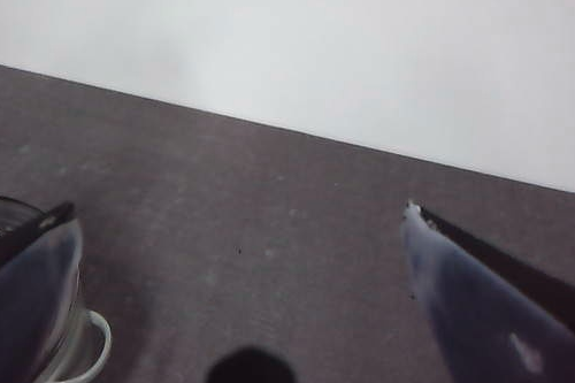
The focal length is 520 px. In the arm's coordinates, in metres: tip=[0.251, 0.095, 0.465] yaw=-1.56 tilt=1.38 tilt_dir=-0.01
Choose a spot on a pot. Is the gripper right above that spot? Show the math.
Pot: pixel (85, 347)
Going straight down, the gripper lands: below the image
Gap right in the image ≈ -0.091 m
Gap up in the image ≈ 0.175 m
Image right, in the arm's axes = (cos(yaw), sin(yaw)) = (cos(-1.56), sin(-1.56)) = (0.011, -1.000)
Image up, in the arm's axes = (-sin(yaw), cos(yaw)) = (1.000, 0.011)
Move = gap right × image right + gap up × image up = -0.091 × (0.011, -1.000) + 0.175 × (1.000, 0.011) = (0.174, 0.093) m
New position = tip + move = (0.251, 0.095) + (0.174, 0.093) = (0.425, 0.188) m
Distance to move = √(0.174² + 0.093²) = 0.197 m
Lined up (within 0.02 m)? 0.197 ≥ 0.02, so no
